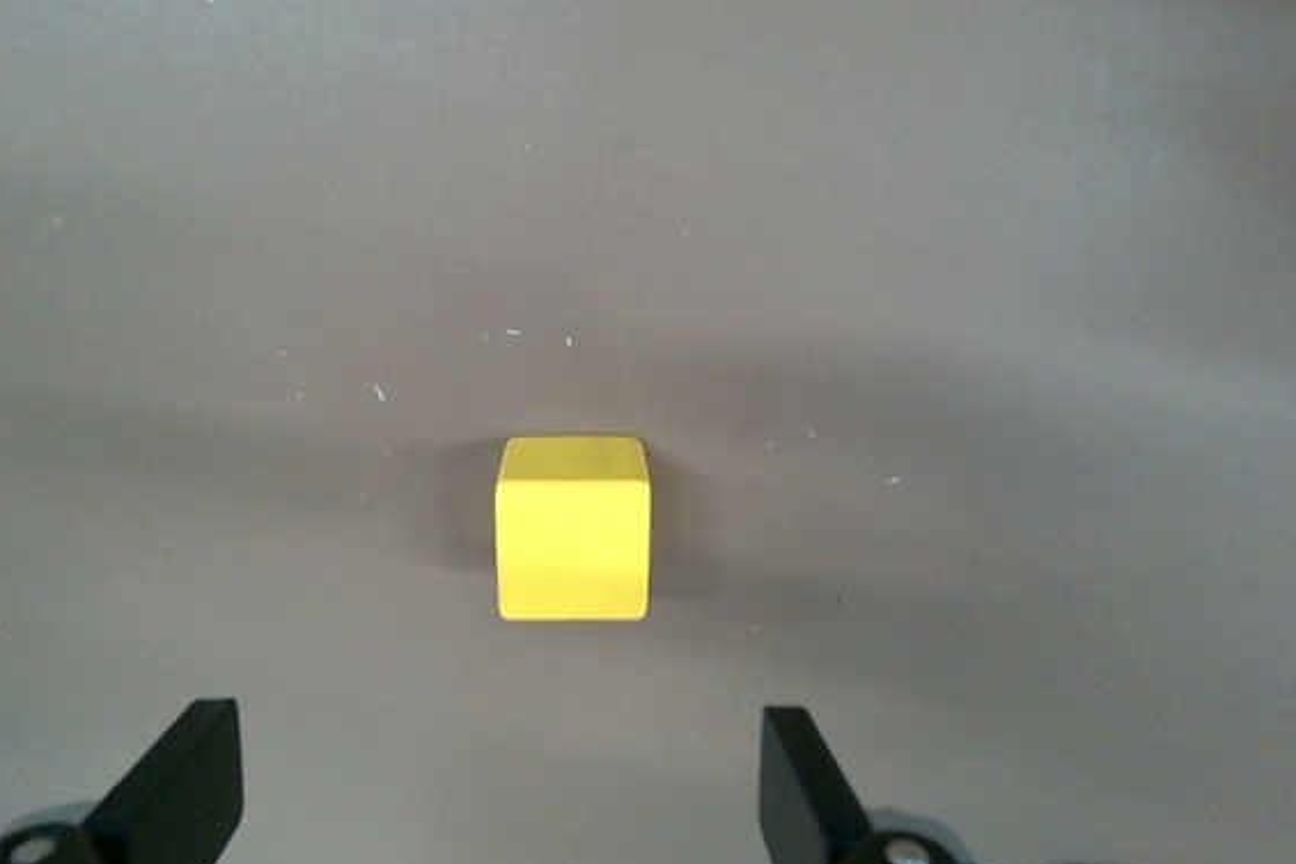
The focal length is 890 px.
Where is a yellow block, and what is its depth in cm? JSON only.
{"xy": [572, 530], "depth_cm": 28.8}
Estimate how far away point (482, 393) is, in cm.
32.8
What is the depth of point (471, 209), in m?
0.31
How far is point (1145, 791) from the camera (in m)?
0.36
